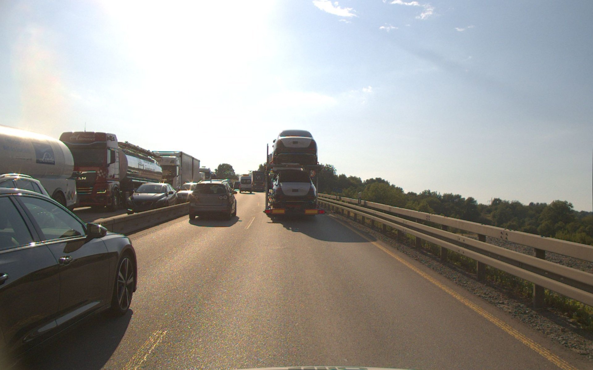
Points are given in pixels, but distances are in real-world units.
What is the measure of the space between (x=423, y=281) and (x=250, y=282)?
9.14ft

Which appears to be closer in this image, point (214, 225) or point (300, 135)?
point (214, 225)

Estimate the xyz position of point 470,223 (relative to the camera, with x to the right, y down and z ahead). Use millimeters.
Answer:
(3037, 717, 8974)

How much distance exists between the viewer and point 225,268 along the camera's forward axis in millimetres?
9037

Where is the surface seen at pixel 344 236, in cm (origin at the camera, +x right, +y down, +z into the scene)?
(130, 156, 1492)

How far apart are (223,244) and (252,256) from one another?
2.27m

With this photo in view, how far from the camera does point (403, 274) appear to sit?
8.71m

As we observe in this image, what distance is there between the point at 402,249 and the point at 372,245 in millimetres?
860

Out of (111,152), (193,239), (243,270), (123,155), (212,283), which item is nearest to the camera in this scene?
(212,283)

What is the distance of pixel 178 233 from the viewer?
15.1 metres

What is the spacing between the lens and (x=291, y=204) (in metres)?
21.8

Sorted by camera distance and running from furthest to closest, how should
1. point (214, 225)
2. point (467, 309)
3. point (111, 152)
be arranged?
point (111, 152), point (214, 225), point (467, 309)

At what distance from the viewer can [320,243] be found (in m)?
13.0

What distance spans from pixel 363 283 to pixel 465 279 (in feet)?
6.06

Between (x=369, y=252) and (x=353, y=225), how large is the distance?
752cm

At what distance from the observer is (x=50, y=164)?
59.8 ft

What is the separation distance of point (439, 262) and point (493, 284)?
235 centimetres

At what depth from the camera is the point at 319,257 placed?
10.6 meters

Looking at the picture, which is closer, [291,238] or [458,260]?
[458,260]

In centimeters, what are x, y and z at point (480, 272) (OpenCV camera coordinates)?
(305, 146, 847)

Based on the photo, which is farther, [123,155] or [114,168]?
[123,155]

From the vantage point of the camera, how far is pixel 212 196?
64.6ft

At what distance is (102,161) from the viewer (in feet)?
78.3
